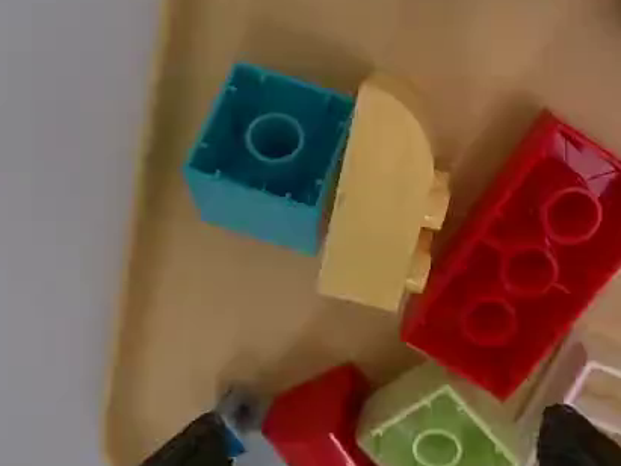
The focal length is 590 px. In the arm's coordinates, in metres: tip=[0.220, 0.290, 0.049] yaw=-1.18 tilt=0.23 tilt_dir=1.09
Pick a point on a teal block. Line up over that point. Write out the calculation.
Teal block: pixel (251, 211)
Going straight down, the gripper lands at: (417, 306)
Offset right in the picture ≈ -0.039 m
Offset up in the picture ≈ 0.024 m
Picture right, in the arm's axes = (cos(yaw), sin(yaw)) = (cos(-1.18), sin(-1.18)) = (0.381, -0.925)
Picture up, in the arm's axes = (-sin(yaw), cos(yaw)) = (0.925, 0.381)
Move = offset right × picture right + offset up × picture up = -0.039 × (0.381, -0.925) + 0.024 × (0.925, 0.381) = (0.007, 0.045) m
Goal = tip + move = (0.220, 0.290) + (0.007, 0.045) = (0.227, 0.335) m
Length of the move = √(0.007² + 0.045²) = 0.046 m
Lined up before moving (within 0.02 m)? 0.046 ≥ 0.02, so no
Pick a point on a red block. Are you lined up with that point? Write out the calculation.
Red block: pixel (537, 257)
Going straight down, the gripper lands at: (417, 306)
Offset right in the picture ≈ 0.029 m
Offset up in the picture ≈ 0.012 m
Picture right, in the arm's axes = (cos(yaw), sin(yaw)) = (cos(-1.18), sin(-1.18)) = (0.381, -0.925)
Picture up, in the arm's axes = (-sin(yaw), cos(yaw)) = (0.925, 0.381)
Move = offset right × picture right + offset up × picture up = 0.029 × (0.381, -0.925) + 0.012 × (0.925, 0.381) = (0.022, -0.022) m
Goal = tip + move = (0.220, 0.290) + (0.022, -0.022) = (0.242, 0.268) m
Length of the move = √(0.022² + (-0.022)²) = 0.031 m
Lined up (within 0.02 m)? 0.031 ≥ 0.02, so no
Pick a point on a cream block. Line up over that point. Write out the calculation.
Cream block: pixel (373, 206)
Going straight down, the gripper lands at: (417, 306)
Offset right in the picture ≈ -0.009 m
Offset up in the picture ≈ 0.028 m
Picture right, in the arm's axes = (cos(yaw), sin(yaw)) = (cos(-1.18), sin(-1.18)) = (0.381, -0.925)
Picture up, in the arm's axes = (-sin(yaw), cos(yaw)) = (0.925, 0.381)
Move = offset right × picture right + offset up × picture up = -0.009 × (0.381, -0.925) + 0.028 × (0.925, 0.381) = (0.022, 0.019) m
Goal = tip + move = (0.220, 0.290) + (0.022, 0.019) = (0.242, 0.309) m
Length of the move = √(0.022² + 0.019²) = 0.029 m
Lined up before moving (within 0.02 m)? 0.029 ≥ 0.02, so no
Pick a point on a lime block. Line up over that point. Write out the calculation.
Lime block: pixel (438, 439)
Going straight down, the gripper lands at: (417, 306)
Offset right in the picture ≈ 0.006 m
Offset up in the picture ≈ -0.043 m
Picture right, in the arm's axes = (cos(yaw), sin(yaw)) = (cos(-1.18), sin(-1.18)) = (0.381, -0.925)
Picture up, in the arm's axes = (-sin(yaw), cos(yaw)) = (0.925, 0.381)
Move = offset right × picture right + offset up × picture up = 0.006 × (0.381, -0.925) + (-0.043) × (0.925, 0.381) = (-0.037, -0.022) m
Goal = tip + move = (0.220, 0.290) + (-0.037, -0.022) = (0.183, 0.268) m
Length of the move = √((-0.037)² + (-0.022)²) = 0.043 m
Lined up before moving (within 0.02 m)? 0.043 ≥ 0.02, so no
